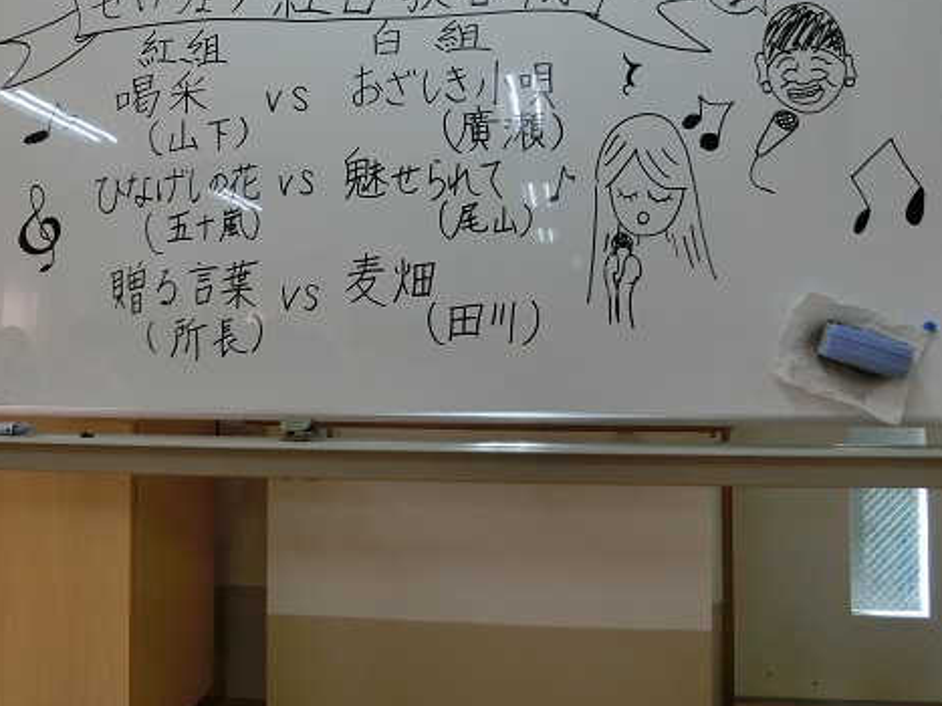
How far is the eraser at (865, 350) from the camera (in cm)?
137.9
